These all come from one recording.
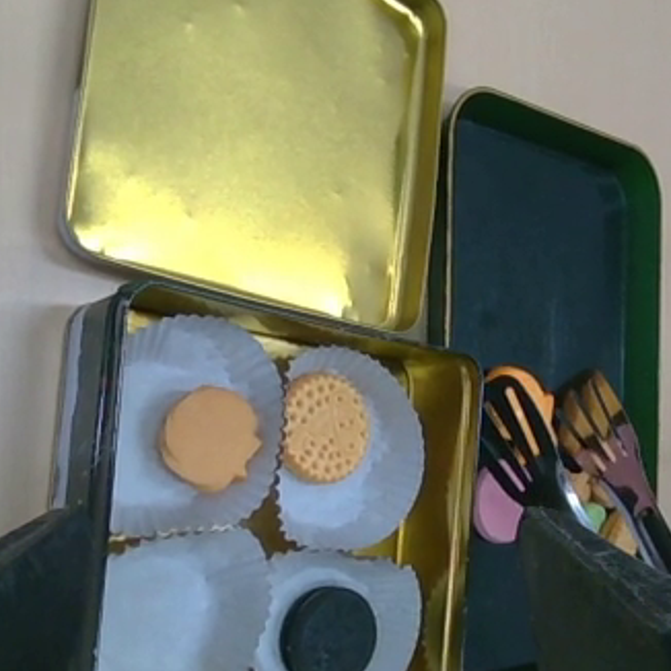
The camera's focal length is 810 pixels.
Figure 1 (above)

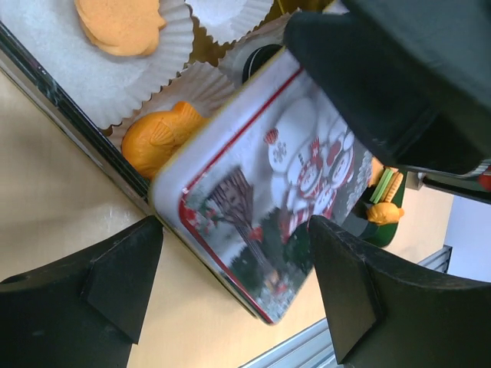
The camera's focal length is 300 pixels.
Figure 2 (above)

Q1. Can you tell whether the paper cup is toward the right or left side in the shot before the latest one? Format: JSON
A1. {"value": "left"}

